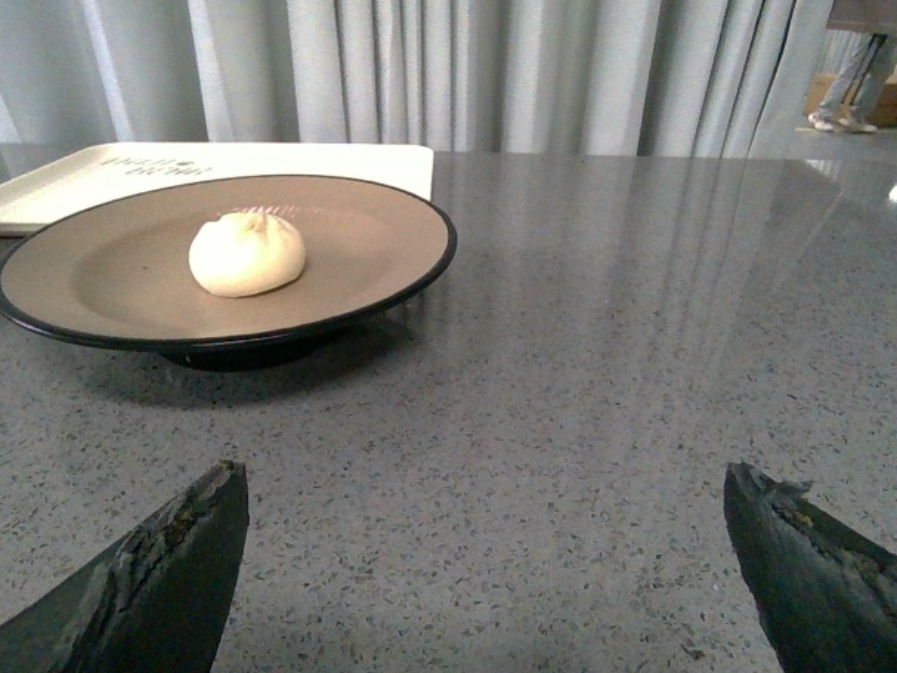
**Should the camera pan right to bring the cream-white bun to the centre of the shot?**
no

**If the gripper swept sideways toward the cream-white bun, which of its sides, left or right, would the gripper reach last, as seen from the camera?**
left

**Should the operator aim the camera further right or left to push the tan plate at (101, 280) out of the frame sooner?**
right

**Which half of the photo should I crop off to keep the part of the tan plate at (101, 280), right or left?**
right

